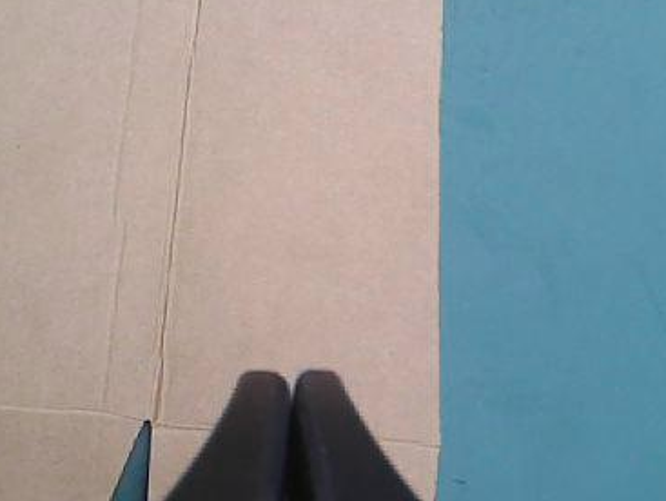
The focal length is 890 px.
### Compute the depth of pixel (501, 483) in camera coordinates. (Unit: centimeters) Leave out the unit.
32.0

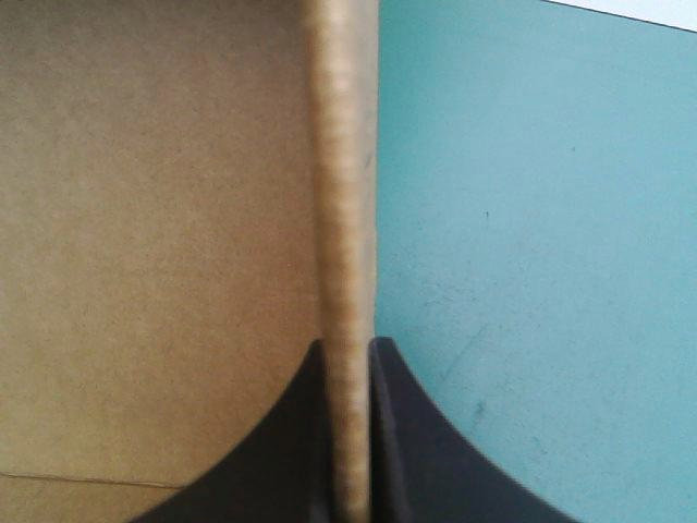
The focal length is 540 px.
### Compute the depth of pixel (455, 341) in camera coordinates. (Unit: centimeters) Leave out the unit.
39.1

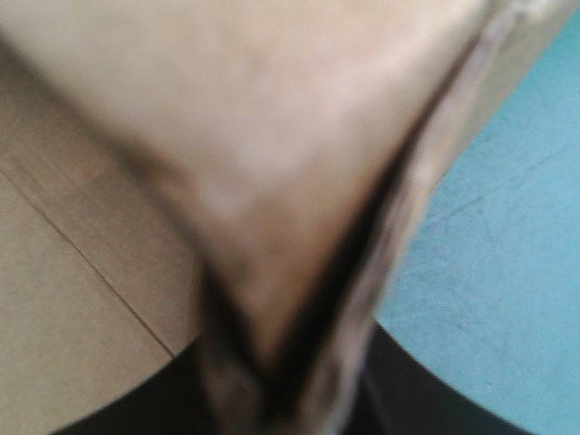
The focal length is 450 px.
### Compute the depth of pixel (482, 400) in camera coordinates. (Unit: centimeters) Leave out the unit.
20.0

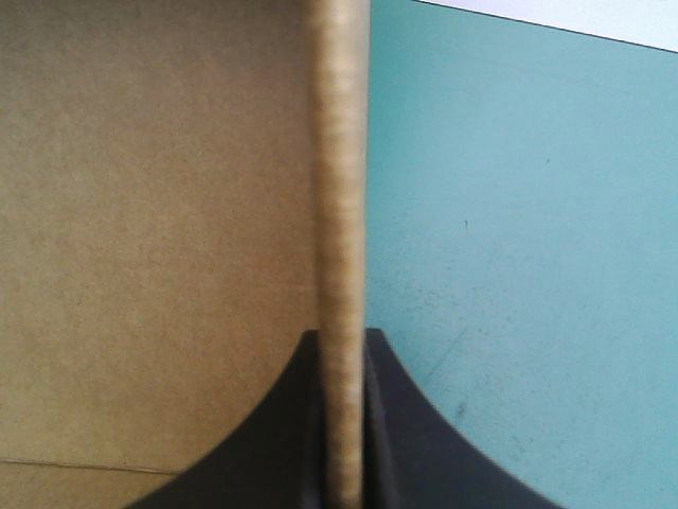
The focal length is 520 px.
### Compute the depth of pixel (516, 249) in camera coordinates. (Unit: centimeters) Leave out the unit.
41.7

